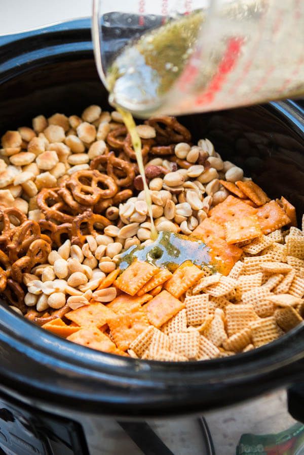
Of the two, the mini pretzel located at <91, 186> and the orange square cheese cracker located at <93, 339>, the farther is the mini pretzel.
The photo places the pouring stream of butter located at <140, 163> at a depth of 43.1 cm.
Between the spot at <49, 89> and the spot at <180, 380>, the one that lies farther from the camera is the spot at <49, 89>.
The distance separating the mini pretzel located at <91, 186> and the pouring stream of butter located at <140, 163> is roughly 7.7 cm.
